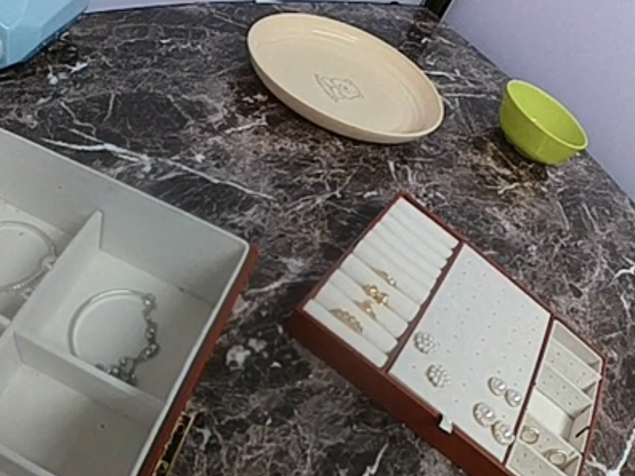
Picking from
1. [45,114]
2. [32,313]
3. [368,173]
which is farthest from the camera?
[368,173]

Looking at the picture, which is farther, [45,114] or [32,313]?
[45,114]

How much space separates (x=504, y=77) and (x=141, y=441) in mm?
697

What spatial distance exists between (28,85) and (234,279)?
0.265 m

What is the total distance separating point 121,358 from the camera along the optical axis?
0.864 ft

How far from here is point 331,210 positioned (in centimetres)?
40.6

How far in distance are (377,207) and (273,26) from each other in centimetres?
22.5

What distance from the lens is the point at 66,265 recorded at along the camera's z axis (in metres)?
0.257

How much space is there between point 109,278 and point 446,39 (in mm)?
632

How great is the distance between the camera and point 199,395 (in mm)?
273

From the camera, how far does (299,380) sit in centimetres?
30.2

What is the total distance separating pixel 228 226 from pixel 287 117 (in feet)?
0.482

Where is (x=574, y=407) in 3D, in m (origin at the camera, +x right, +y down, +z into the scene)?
(0.186, 0.116, 0.352)

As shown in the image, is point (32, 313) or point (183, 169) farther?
point (183, 169)

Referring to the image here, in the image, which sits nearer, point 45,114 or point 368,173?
point 45,114

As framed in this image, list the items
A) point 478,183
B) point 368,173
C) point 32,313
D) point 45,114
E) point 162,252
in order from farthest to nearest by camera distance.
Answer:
point 478,183 → point 368,173 → point 45,114 → point 162,252 → point 32,313

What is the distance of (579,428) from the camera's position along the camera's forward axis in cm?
33.8

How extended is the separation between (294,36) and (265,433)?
0.407m

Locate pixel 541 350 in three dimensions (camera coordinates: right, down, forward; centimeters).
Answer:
(16.0, 7.6, 36.4)

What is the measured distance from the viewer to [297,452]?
273 millimetres

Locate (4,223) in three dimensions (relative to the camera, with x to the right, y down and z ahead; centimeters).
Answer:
(-18.2, -1.2, 28.5)

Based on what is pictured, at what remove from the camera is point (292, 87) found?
0.492m

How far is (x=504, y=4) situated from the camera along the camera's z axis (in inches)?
31.65
